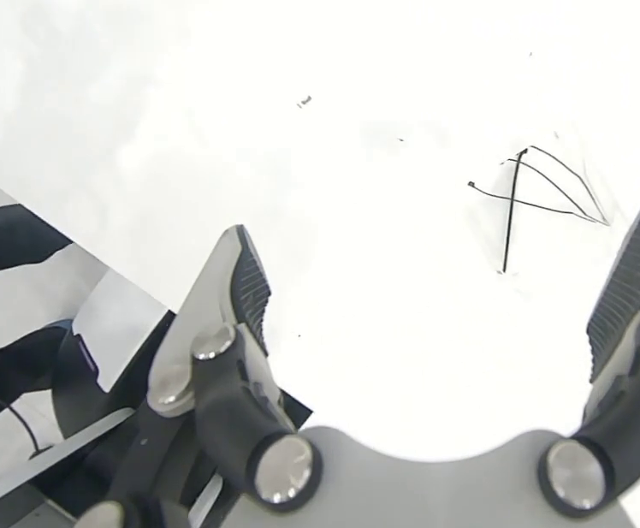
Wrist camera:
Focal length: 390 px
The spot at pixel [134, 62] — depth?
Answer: 32.3 cm.
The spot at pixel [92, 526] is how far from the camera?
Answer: 8.4 cm.
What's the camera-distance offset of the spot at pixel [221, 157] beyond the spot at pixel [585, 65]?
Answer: 11.5 cm.
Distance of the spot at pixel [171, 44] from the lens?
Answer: 30.9 cm.
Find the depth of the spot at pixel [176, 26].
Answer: 30.3 cm.
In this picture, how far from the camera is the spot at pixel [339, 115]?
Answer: 28.2 cm.
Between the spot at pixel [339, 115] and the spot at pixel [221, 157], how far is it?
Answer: 10.1 cm.
